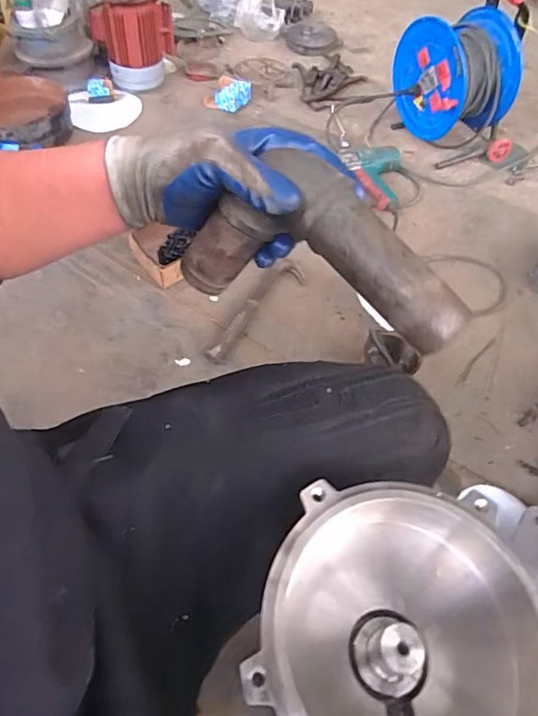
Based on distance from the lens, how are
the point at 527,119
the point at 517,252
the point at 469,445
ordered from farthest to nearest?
the point at 527,119 > the point at 517,252 > the point at 469,445

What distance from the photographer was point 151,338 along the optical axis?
1.032 metres

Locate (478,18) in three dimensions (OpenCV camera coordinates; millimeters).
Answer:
(536, -874, 1269)

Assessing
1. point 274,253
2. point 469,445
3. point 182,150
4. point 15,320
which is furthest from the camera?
point 15,320

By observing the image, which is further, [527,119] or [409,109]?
[527,119]

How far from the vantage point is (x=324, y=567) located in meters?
0.432

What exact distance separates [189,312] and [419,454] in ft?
2.279

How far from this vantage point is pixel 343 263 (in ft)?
1.145

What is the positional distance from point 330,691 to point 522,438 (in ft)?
2.276

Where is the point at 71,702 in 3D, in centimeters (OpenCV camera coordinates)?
(-11.2, 19.2, 31.0)

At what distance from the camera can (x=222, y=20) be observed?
1.810 meters

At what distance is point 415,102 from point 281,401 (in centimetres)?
123.9

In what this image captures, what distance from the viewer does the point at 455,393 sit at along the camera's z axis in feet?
3.318

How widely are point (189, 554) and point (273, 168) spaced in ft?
1.025

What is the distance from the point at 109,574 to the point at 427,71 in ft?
4.521

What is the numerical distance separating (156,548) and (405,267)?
297mm

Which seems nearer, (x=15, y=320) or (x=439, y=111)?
(x=15, y=320)

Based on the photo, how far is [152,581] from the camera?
1.413 feet

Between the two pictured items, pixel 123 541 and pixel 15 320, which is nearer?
pixel 123 541

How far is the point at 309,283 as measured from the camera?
1132 millimetres

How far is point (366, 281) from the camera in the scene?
1.140ft

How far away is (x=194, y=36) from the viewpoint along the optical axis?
70.00 inches

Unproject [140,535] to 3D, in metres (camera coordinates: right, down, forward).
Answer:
(-0.105, 0.142, 0.437)
